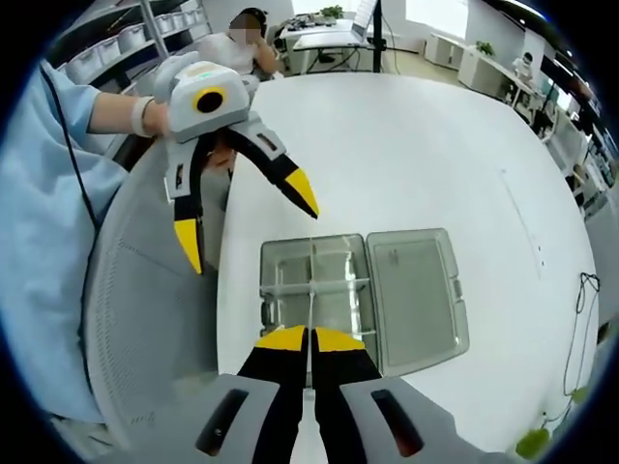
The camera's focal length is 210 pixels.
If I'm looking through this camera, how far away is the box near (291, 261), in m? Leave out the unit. 0.264
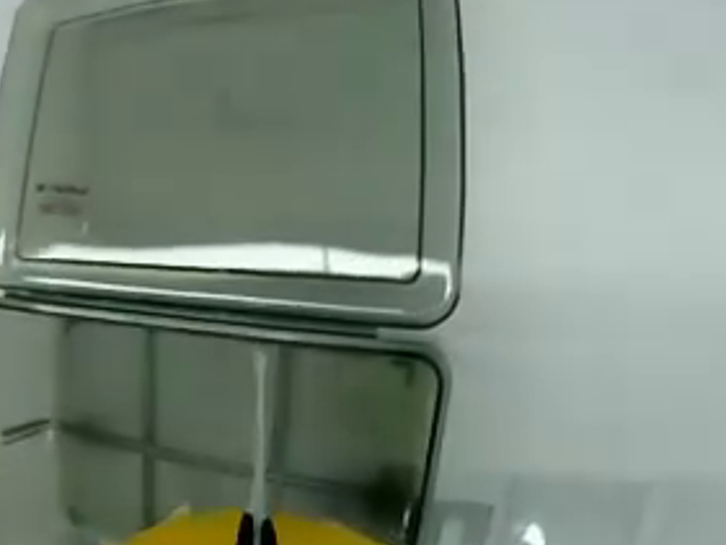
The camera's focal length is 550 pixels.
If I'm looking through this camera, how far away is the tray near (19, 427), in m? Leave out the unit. 0.177
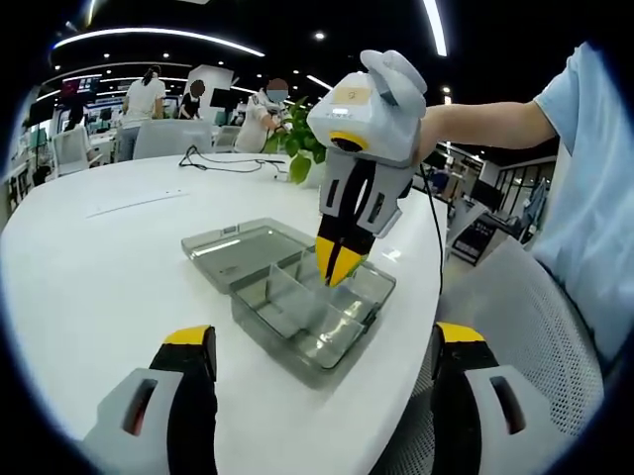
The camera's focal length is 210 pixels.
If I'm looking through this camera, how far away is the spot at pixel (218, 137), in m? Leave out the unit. 2.452
